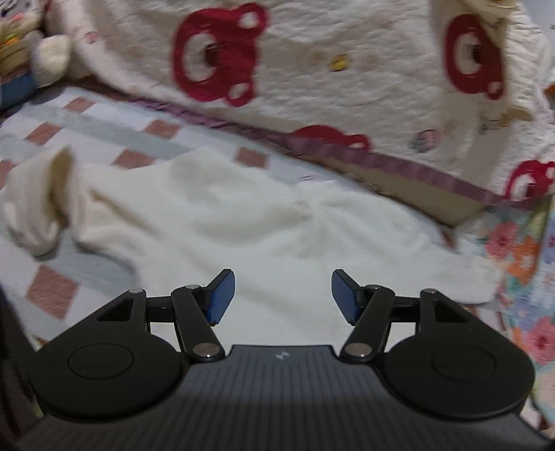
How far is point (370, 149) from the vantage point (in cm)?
59.5

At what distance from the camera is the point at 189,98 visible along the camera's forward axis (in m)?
0.54

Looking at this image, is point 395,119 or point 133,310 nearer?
point 133,310

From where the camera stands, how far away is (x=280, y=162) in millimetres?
571

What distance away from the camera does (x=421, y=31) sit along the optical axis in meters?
0.40

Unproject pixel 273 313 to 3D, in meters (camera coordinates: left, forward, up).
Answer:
(0.009, 0.306, -0.123)

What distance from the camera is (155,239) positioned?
0.32 m

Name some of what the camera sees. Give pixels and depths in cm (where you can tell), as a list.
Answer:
- floral sheet (520, 250)
- checked bedsheet (87, 128): 39.7 cm
- cream fleece garment (243, 222): 37.4 cm

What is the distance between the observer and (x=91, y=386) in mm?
38

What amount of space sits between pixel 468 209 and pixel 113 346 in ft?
2.96

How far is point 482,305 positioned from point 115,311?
80.7 centimetres

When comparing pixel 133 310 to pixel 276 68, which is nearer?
pixel 133 310

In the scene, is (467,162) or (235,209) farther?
(467,162)

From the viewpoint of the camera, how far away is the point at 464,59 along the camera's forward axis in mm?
409

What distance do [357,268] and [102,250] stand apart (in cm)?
37.8

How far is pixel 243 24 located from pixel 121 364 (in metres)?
0.57

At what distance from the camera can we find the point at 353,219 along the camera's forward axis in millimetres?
472

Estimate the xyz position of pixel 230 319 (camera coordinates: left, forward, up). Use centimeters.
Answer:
(5.9, 28.5, -12.4)
